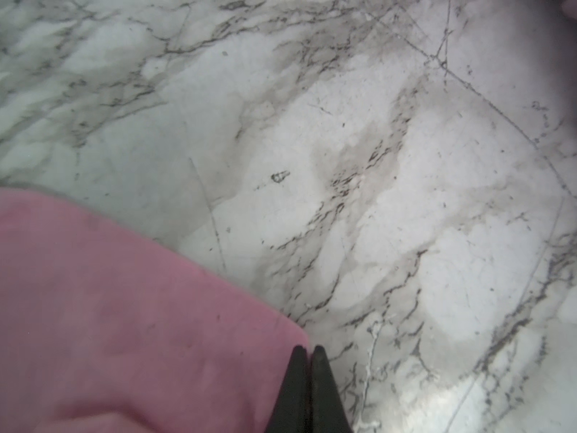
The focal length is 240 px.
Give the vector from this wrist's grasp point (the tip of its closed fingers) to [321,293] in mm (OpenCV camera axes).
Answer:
(9, -21, 12)

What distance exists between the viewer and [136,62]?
0.424ft

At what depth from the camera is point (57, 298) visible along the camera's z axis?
0.108 meters

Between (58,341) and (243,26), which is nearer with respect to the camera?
(58,341)

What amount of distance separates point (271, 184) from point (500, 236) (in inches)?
4.25

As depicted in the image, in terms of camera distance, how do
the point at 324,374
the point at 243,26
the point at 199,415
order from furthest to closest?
the point at 243,26
the point at 199,415
the point at 324,374

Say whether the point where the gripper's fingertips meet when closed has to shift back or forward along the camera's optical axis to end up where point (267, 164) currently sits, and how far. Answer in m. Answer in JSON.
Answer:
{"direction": "forward", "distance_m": 0.023}

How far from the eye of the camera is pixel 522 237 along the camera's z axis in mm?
103

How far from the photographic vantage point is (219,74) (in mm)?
125

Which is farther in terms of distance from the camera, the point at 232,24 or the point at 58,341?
the point at 232,24

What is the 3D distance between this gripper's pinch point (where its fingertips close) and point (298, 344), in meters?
0.008

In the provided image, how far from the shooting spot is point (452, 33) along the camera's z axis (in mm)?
122

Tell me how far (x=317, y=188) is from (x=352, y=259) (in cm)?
3.4

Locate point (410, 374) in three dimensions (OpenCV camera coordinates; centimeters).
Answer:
(5.2, 6.2, 9.7)

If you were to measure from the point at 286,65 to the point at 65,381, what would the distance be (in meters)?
0.162

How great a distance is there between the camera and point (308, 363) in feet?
0.286

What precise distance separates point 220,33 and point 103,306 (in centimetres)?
13.3

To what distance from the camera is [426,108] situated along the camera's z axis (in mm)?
116

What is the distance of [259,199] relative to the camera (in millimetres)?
114

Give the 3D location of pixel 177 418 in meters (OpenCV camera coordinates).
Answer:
(-0.044, 0.076, 0.099)

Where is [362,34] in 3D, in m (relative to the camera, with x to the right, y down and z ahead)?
(0.039, -0.088, 0.125)

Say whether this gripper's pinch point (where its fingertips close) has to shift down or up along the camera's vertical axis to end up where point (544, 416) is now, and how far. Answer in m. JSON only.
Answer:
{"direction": "down", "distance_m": 0.025}

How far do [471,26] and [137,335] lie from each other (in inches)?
8.34

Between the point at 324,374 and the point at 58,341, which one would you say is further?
the point at 58,341

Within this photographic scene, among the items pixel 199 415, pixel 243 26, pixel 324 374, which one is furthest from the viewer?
pixel 243 26

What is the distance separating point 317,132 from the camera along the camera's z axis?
0.385 feet

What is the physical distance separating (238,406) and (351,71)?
0.152m
